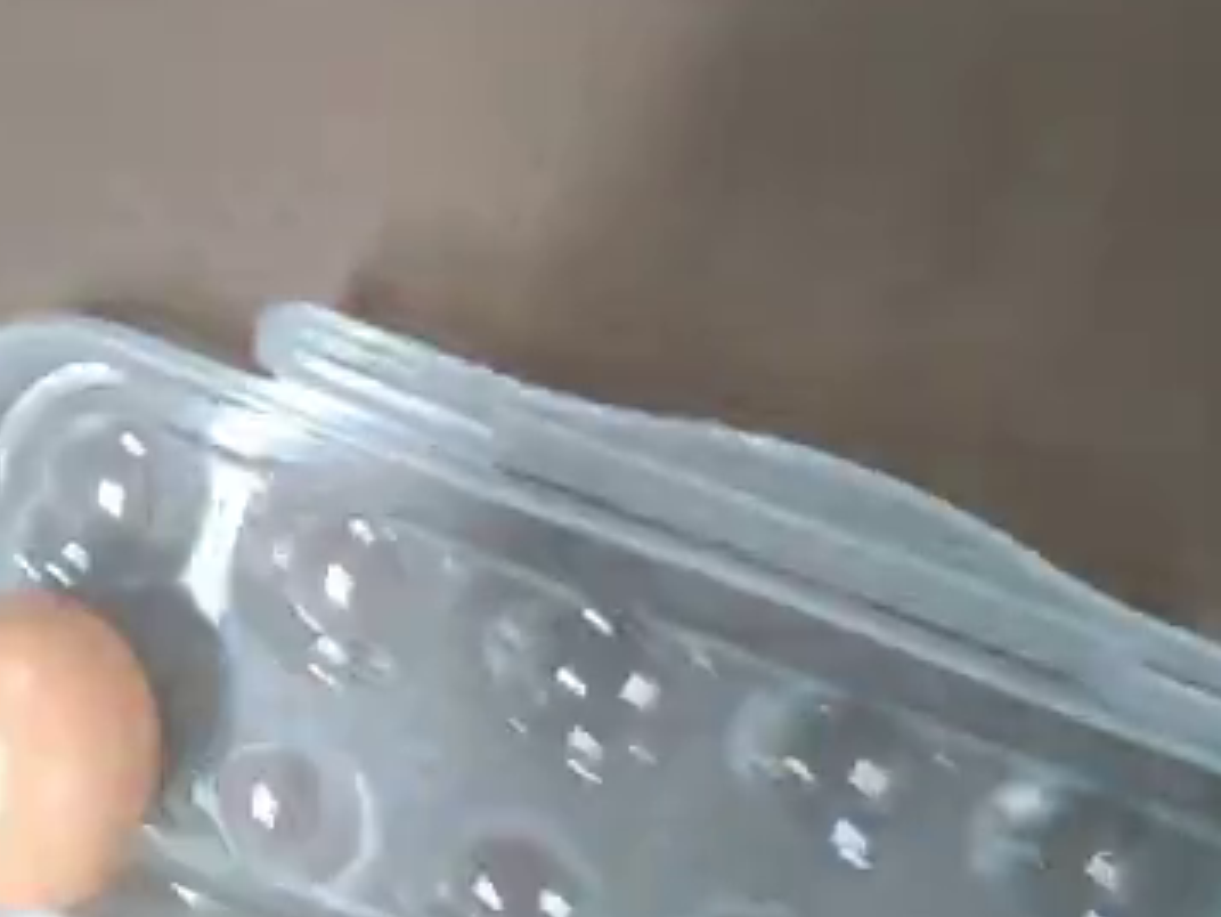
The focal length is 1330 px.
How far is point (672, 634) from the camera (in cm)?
24.2
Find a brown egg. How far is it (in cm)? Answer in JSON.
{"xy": [32, 757], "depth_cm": 21.5}
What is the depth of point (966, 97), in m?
0.23
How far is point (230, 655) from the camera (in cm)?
25.0
